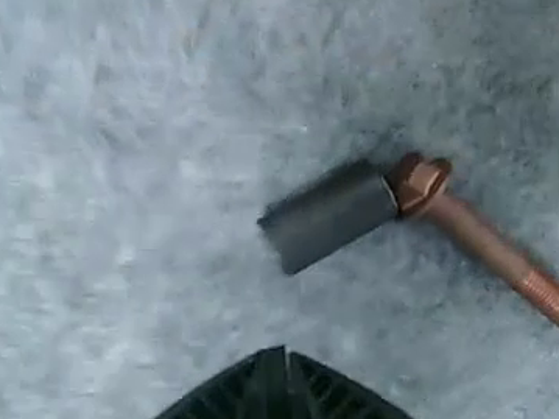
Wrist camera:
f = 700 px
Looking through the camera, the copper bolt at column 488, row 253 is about 19.3 cm away.
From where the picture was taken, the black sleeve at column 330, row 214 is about 18.0 cm away.
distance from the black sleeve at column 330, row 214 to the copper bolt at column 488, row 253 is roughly 4.8 cm
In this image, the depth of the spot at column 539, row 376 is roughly 21.0 cm.
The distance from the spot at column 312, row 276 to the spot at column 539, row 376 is 7.9 cm.
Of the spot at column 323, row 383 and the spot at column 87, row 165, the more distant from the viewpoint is the spot at column 87, row 165.
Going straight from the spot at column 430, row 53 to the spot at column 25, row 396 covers 14.5 cm.
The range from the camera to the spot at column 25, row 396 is 19.5 cm.
